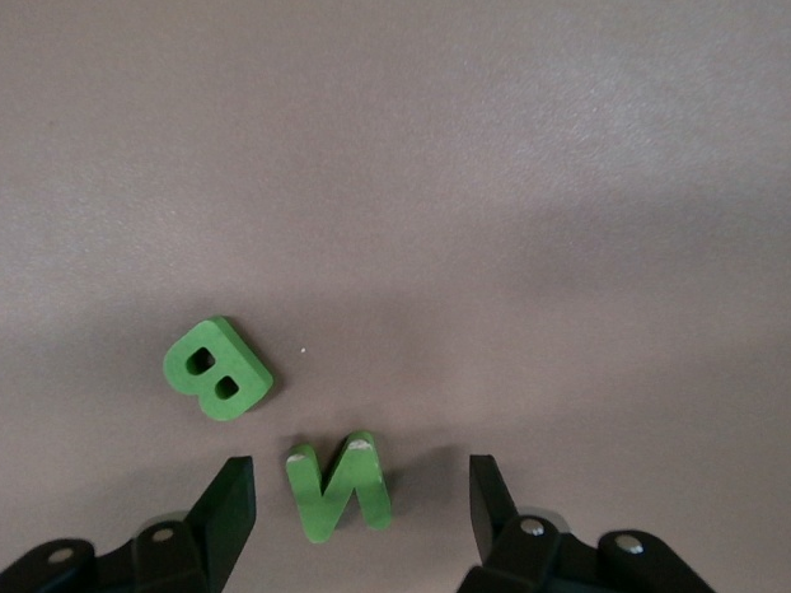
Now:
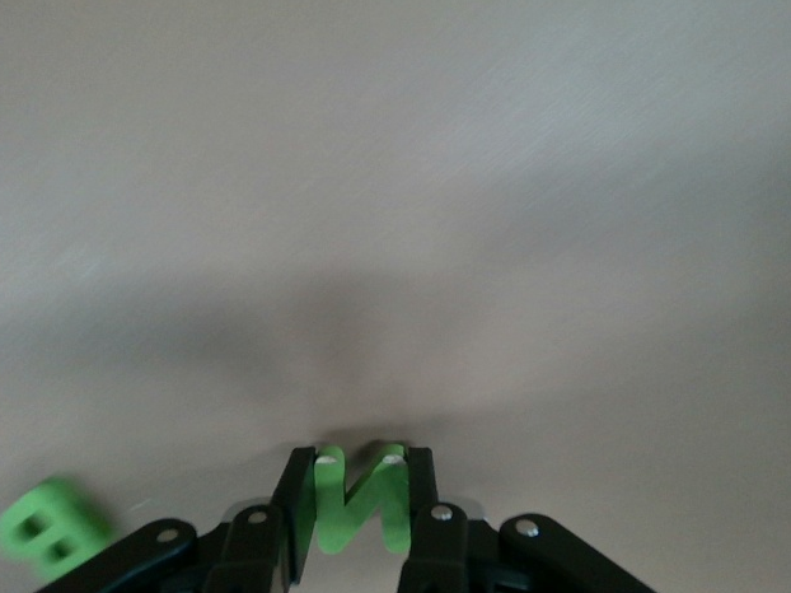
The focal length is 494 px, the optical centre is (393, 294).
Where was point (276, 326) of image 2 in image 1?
[456, 163]
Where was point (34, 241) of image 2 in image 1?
[218, 68]
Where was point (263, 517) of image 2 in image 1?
on the gripper
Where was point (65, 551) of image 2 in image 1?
[229, 391]
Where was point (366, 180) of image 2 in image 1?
[557, 13]
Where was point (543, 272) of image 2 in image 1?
[733, 116]
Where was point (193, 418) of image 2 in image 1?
[364, 259]
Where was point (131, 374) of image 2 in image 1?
[304, 210]
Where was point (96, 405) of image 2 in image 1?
[265, 242]
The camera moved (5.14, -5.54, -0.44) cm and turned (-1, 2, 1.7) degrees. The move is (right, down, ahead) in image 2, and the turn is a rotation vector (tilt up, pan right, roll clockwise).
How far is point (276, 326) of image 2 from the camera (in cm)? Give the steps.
Same point in image 1: (456, 163)
Lens distortion: small
Corrected for the turn = (456, 163) rotated by (1, -2, -1.7) degrees = (435, 153)
Disparity in y = 153 - 326 = -173 px
Pixels from centre = 153 - 294 = -141 px
Depth = (focal length * move down - pixels from centre * move ahead) / disparity = (494 * (-5.54) - (-141) * (-0.44)) / (-173) = (-2736.76 - 62.04) / (-173) = -2798.8 / (-173) = 16.2 cm
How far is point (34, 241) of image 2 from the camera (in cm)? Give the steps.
Same point in image 1: (218, 68)
Lens distortion: small
Corrected for the turn = (218, 68) rotated by (1, -2, -1.7) degrees = (190, 60)
Disparity in y = 60 - 241 = -181 px
Pixels from centre = 60 - 294 = -234 px
Depth = (focal length * move down - pixels from centre * move ahead) / disparity = (494 * (-5.54) - (-234) * (-0.44)) / (-181) = (-2736.76 - 102.96) / (-181) = -2839.72 / (-181) = 15.7 cm
